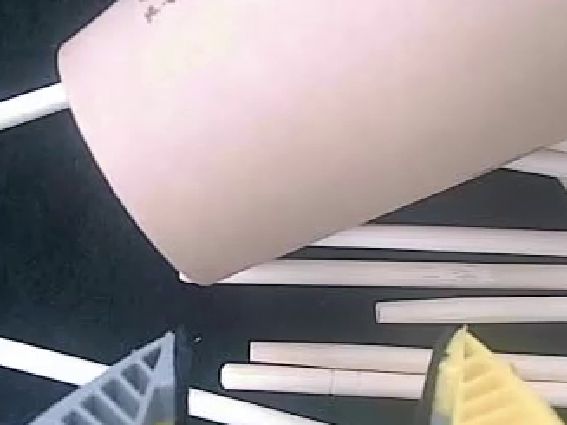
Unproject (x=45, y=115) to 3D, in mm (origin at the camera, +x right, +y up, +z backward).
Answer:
(-55, 22, -182)

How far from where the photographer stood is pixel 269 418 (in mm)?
173

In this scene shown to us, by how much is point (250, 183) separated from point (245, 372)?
5.8 cm

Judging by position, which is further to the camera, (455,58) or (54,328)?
(54,328)

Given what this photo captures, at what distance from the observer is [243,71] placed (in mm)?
128

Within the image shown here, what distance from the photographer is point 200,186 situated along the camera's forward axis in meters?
0.135

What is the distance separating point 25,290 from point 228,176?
6.9 centimetres

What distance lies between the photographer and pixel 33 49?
18.5 cm

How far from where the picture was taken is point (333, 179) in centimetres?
13.5

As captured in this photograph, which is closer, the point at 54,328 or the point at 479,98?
the point at 479,98

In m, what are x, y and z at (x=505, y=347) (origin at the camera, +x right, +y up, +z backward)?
(0.051, -0.031, -0.182)

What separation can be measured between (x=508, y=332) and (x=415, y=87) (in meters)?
0.081

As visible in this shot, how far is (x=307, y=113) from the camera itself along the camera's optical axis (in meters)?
0.128

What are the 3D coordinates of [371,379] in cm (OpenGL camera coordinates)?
(2.0, -3.8, -17.8)

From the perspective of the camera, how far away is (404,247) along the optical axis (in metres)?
0.182

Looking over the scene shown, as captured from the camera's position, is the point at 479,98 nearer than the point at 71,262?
Yes

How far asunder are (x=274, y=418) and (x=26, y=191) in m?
0.076

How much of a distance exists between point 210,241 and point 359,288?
0.166 ft

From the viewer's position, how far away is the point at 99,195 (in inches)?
7.14

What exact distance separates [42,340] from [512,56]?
0.117m

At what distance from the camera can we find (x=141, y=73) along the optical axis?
134 millimetres
